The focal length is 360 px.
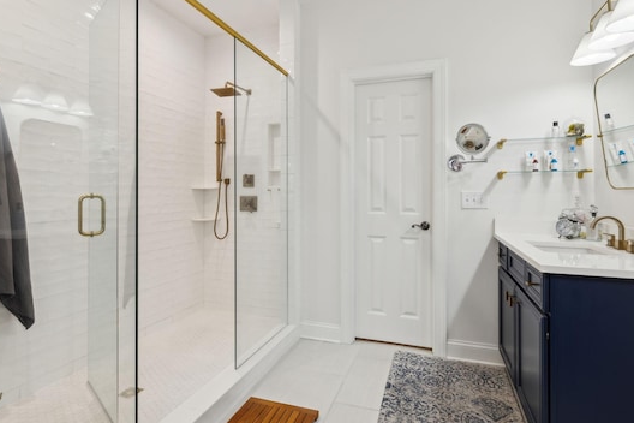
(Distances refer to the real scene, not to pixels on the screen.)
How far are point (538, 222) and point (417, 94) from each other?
1.27m

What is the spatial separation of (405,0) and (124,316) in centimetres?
283

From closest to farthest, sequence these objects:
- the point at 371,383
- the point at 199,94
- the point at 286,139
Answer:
the point at 371,383 < the point at 286,139 < the point at 199,94

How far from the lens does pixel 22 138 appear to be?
165cm

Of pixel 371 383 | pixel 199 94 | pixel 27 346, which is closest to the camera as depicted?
pixel 27 346

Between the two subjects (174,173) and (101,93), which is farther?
(174,173)

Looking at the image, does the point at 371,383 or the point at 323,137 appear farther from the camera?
the point at 323,137

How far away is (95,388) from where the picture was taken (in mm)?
1696

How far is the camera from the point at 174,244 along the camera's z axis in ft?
10.4

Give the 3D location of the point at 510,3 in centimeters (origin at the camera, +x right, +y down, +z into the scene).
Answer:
(137, -148, 252)

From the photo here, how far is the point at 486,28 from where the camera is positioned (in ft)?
8.46

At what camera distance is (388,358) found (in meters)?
2.69

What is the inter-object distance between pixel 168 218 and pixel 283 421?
196 centimetres

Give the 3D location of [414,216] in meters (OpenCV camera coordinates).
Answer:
(0.76, 0.04, 2.84)

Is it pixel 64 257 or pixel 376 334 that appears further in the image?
pixel 376 334

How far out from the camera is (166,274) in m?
3.09

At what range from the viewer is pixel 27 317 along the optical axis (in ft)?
5.75

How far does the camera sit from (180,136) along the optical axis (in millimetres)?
3203

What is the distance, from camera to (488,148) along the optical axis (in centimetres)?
259

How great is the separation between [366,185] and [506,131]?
1065 mm

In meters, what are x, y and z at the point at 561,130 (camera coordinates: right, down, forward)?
(1.65, -0.55, 2.44)

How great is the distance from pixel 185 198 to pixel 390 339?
2.17 metres

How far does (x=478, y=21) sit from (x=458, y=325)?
2230 mm
